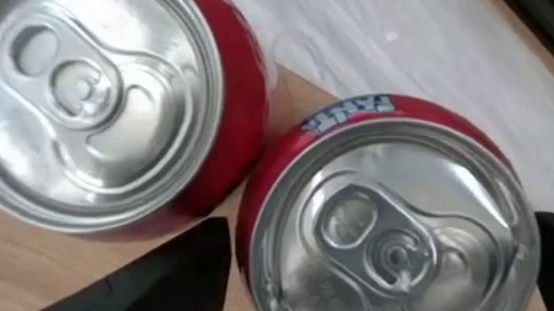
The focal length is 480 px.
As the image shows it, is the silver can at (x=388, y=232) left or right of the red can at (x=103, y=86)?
right
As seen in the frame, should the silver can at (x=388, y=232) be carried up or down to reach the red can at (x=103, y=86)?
up
